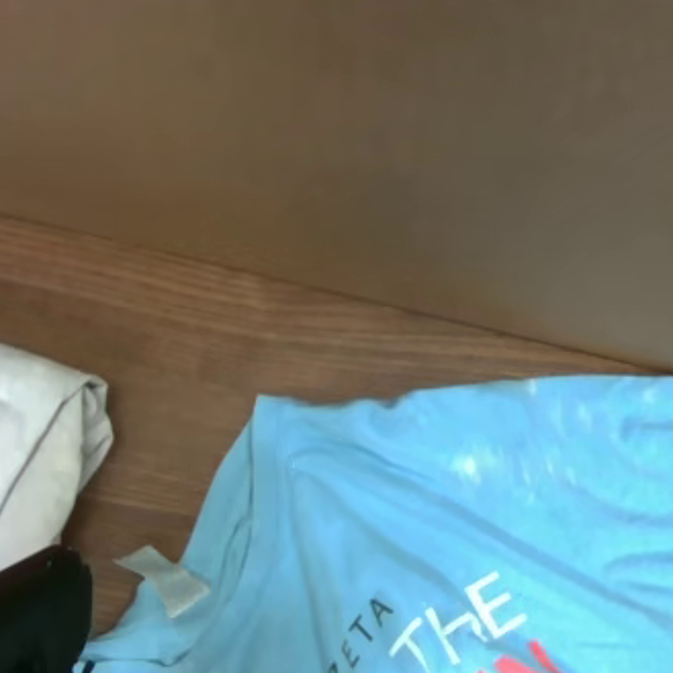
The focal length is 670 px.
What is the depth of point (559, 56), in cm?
22.2
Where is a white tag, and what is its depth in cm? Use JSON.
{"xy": [176, 584], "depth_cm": 37.4}
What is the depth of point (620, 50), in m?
0.215
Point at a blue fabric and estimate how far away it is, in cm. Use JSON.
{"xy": [469, 543], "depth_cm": 40.6}
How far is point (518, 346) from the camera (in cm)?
46.2
